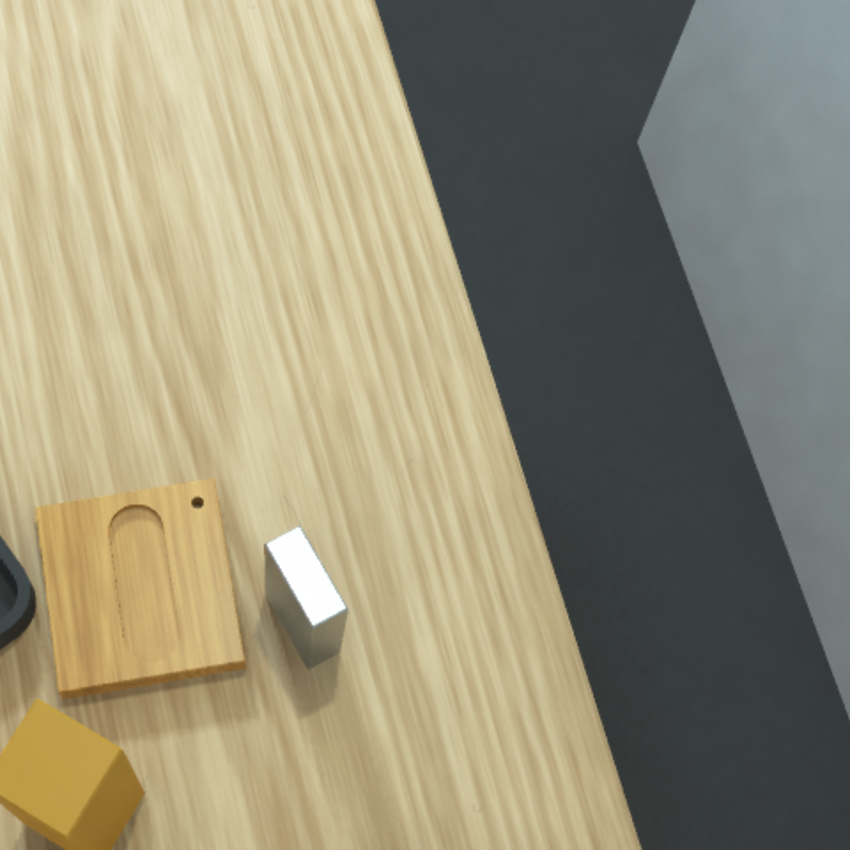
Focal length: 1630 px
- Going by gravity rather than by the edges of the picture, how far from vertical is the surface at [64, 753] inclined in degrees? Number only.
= 90
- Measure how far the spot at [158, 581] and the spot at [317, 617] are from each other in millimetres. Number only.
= 87
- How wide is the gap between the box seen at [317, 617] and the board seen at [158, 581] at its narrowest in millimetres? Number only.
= 12
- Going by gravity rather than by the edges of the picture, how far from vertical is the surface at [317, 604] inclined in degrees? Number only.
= 90
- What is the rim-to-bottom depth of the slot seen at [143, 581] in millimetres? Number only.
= 4
